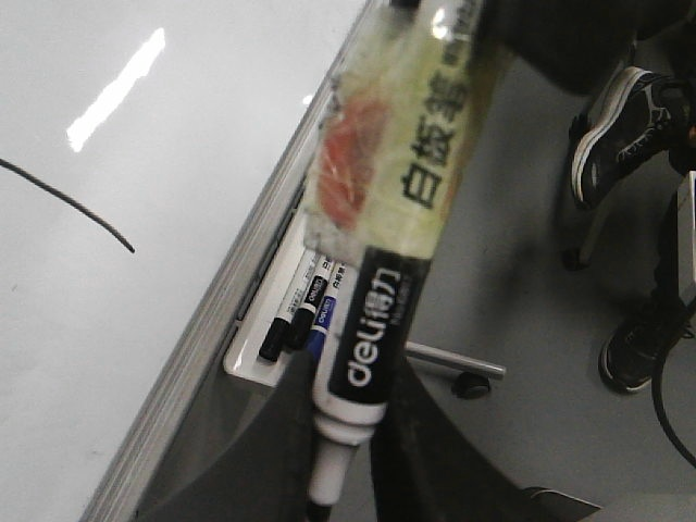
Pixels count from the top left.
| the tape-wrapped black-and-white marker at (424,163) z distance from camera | 9.0 centimetres |
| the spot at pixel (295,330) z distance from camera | 43.1 centimetres |
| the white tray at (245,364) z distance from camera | 41.1 centimetres |
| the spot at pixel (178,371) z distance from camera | 24.5 centimetres |
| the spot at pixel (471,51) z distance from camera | 8.6 centimetres |
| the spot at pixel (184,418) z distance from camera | 23.9 centimetres |
